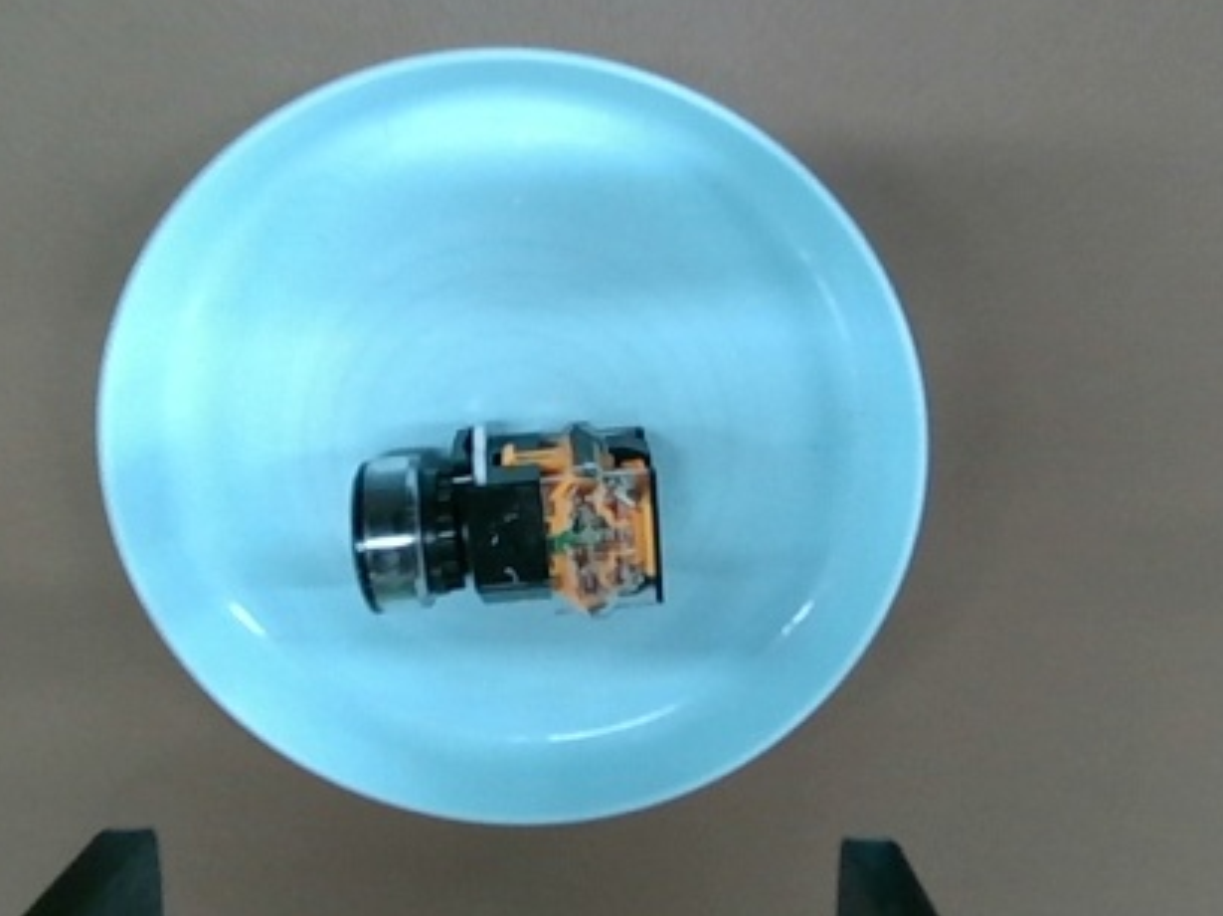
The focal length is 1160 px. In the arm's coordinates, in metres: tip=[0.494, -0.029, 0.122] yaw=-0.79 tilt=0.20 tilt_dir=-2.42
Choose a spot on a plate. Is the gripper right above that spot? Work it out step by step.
Plate: pixel (523, 240)
Going straight down, the gripper lands at: (537, 576)
Gap right in the picture ~ -0.003 m
Gap up in the picture ~ 0.071 m
Picture right, in the arm's axes = (cos(yaw), sin(yaw)) = (cos(-0.79), sin(-0.79)) = (0.704, -0.710)
Picture up, in the arm's axes = (-sin(yaw), cos(yaw)) = (0.710, 0.704)
Move = gap right * picture right + gap up * picture up = -0.003 * (0.704, -0.710) + 0.071 * (0.710, 0.704) = (0.048, 0.052) m
New position = tip + move = (0.494, -0.029) + (0.048, 0.052) = (0.542, 0.023) m
Distance to move = sqrt(0.048**2 + 0.052**2) = 0.071 m
Lined up (within 0.02 m)? 0.071 >= 0.02, so no
